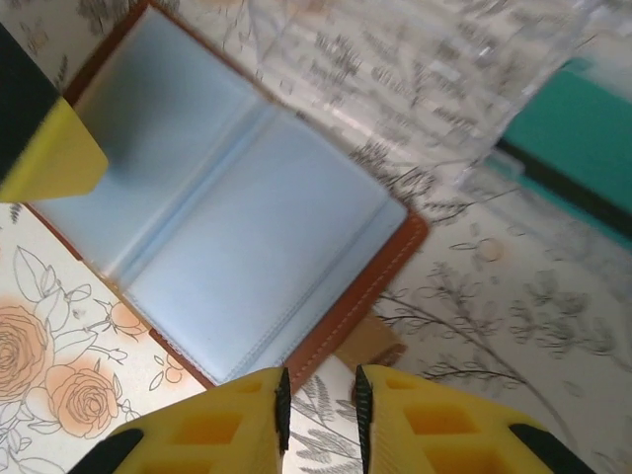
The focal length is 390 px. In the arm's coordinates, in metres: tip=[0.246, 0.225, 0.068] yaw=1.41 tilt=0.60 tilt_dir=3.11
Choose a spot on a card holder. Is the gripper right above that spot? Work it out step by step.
Card holder: pixel (229, 222)
Where the gripper would land: (334, 352)
Offset right in the picture ~ -0.040 m
Offset up in the picture ~ 0.050 m
Picture right, in the arm's axes = (cos(yaw), sin(yaw)) = (cos(1.41), sin(1.41)) = (0.160, 0.987)
Picture up, in the arm's axes = (-sin(yaw), cos(yaw)) = (-0.987, 0.160)
Move = offset right * picture right + offset up * picture up = -0.040 * (0.160, 0.987) + 0.050 * (-0.987, 0.160) = (-0.056, -0.031) m
Goal = tip + move = (0.246, 0.225) + (-0.056, -0.031) = (0.190, 0.194) m
Length of the move = sqrt((-0.056)**2 + (-0.031)**2) = 0.064 m
Lined up (within 0.02 m)? 0.064 >= 0.02, so no
